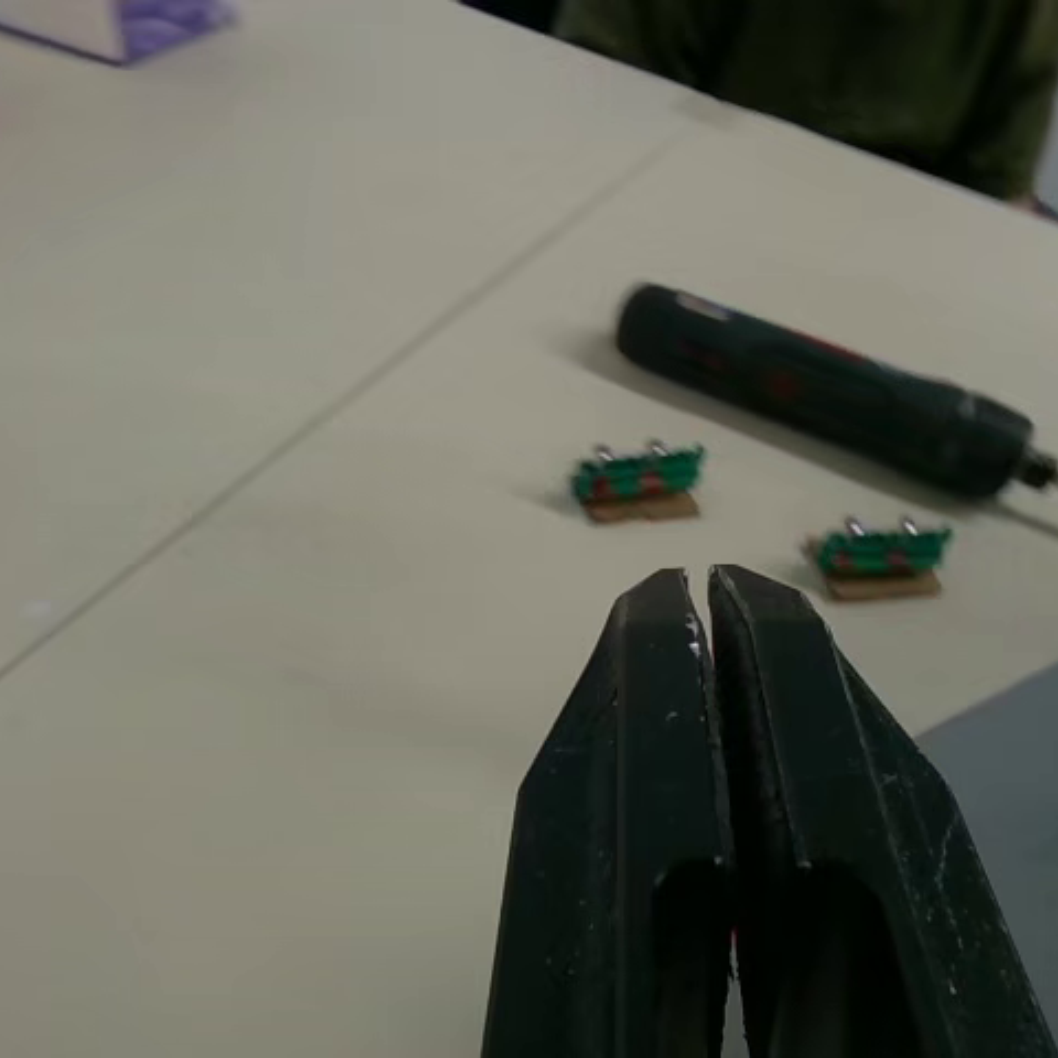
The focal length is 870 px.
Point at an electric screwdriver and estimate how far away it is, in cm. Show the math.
Location: (926, 428)
Endpoints: (881, 462), (916, 374)
Size in pixels = sqrt((916 - 881)**2 + (462 - 374)**2) = 95 px
True size ~ 3.7 cm
Distance = focal length * true size / size in pixels = 870 * 3.7 / 95 = 33.9 cm
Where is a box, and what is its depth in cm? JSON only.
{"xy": [117, 31], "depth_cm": 45.4}
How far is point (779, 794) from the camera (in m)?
0.061
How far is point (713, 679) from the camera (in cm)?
7.4
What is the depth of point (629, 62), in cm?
80.2
